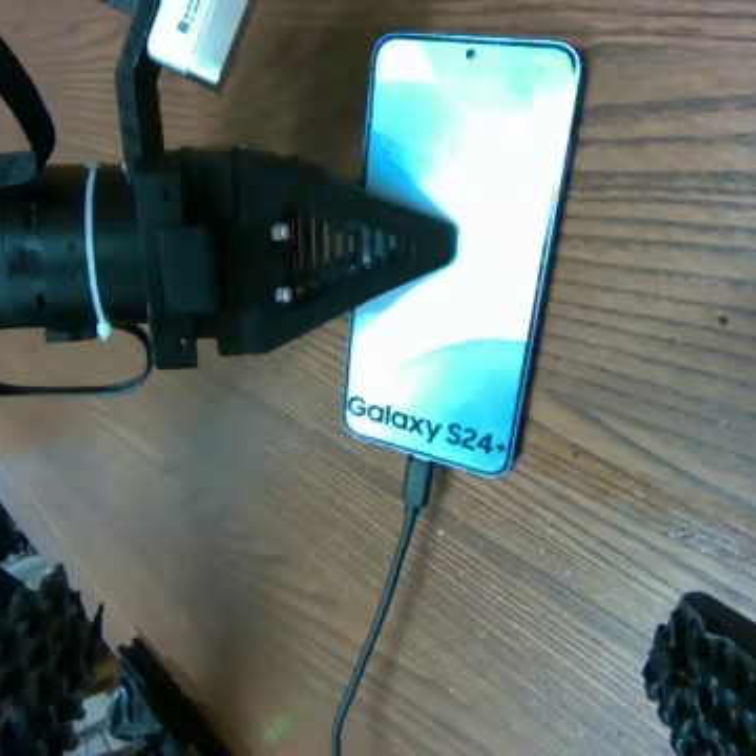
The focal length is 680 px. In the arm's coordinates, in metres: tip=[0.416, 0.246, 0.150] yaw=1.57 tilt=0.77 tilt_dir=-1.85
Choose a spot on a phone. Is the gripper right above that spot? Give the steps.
Phone: at (475, 95)
Where the gripper would land: (745, 404)
Offset right in the image ≈ -0.099 m
Offset up in the image ≈ 0.097 m
Image right, in the arm's axes = (cos(yaw), sin(yaw)) = (cos(1.57), sin(1.57)) = (0.001, 1.000)
Image up, in the arm's axes = (-sin(yaw), cos(yaw)) = (-1.000, 0.001)
Move = offset right × image right + offset up × image up = -0.099 × (0.001, 1.000) + 0.097 × (-1.000, 0.001) = (-0.097, -0.099) m
New position = tip + move = (0.416, 0.246) + (-0.097, -0.099) = (0.319, 0.147) m
Distance to move = √((-0.097)² + (-0.099)²) = 0.139 m
Lined up (within 0.02 m)? 0.139 ≥ 0.02, so no
